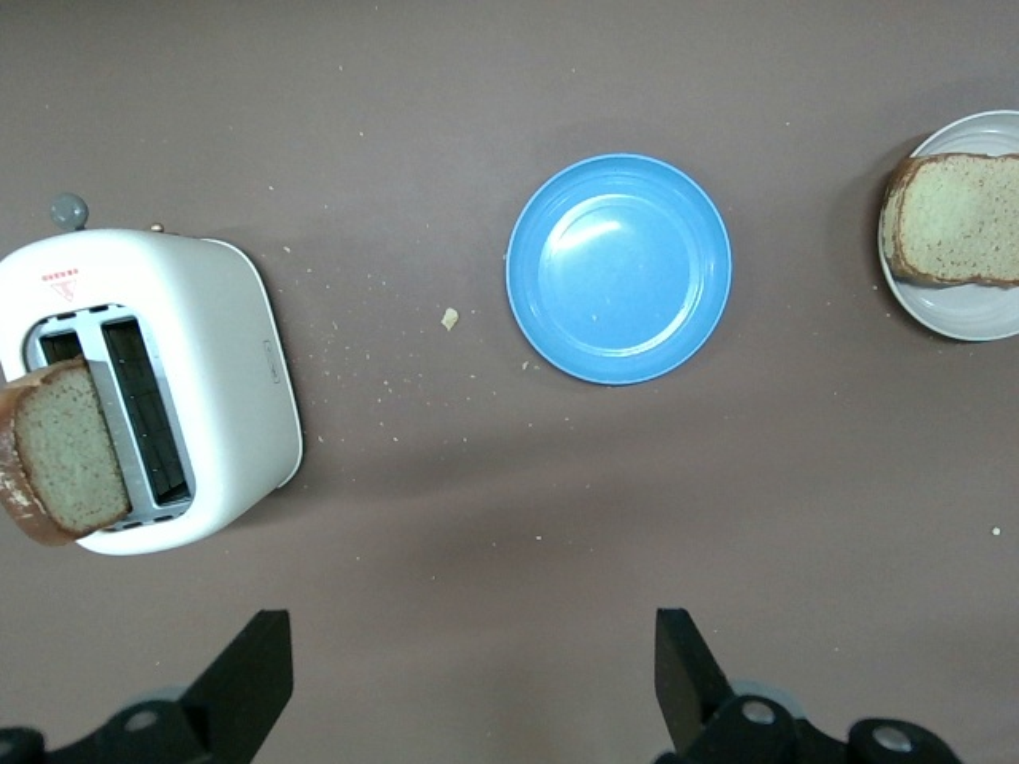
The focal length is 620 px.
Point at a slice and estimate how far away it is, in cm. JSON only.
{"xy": [61, 481], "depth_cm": 36.7}
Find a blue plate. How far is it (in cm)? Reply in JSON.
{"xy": [621, 255], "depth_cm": 55.2}
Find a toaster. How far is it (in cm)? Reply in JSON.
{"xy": [164, 311], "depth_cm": 40.1}
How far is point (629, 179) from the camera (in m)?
0.536
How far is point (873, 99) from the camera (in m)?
0.545
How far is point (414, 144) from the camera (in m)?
0.542
